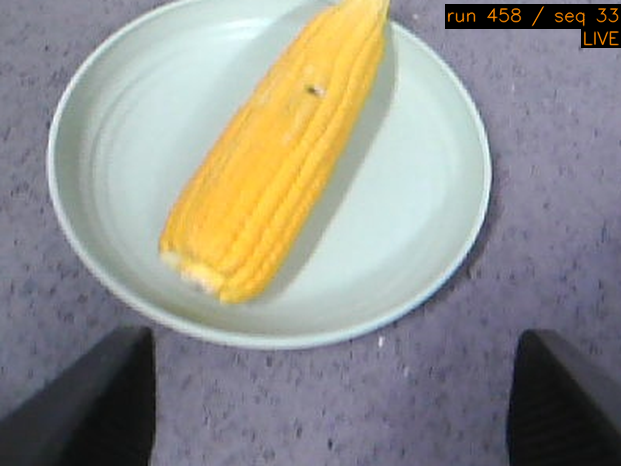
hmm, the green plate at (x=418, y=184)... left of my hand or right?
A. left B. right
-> B.
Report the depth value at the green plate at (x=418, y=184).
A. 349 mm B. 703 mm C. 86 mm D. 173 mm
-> A.
